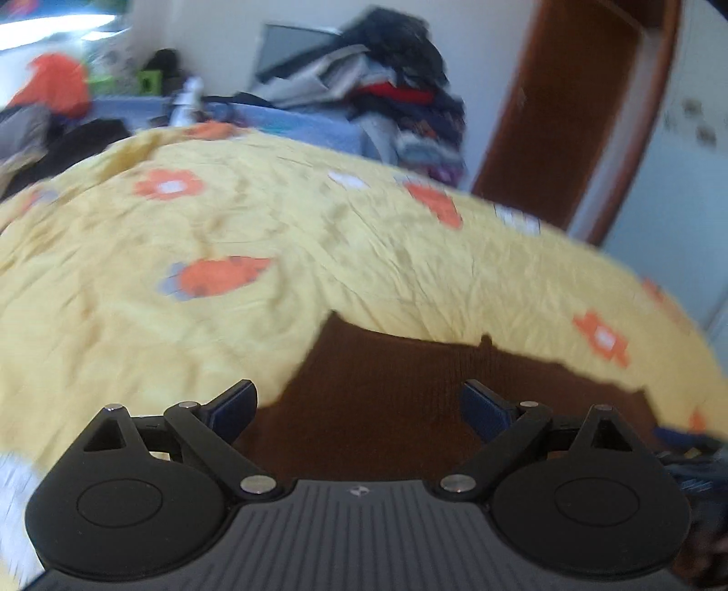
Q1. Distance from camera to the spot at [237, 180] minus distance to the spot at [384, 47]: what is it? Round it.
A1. -103 centimeters.

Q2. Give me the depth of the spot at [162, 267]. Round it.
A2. 24 centimeters.

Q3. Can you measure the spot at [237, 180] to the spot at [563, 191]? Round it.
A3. 263 centimeters.

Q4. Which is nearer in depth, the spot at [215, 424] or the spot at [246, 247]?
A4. The spot at [215, 424].

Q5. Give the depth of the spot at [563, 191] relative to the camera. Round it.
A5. 223 centimeters.

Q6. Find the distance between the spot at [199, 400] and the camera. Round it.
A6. 17 centimeters.

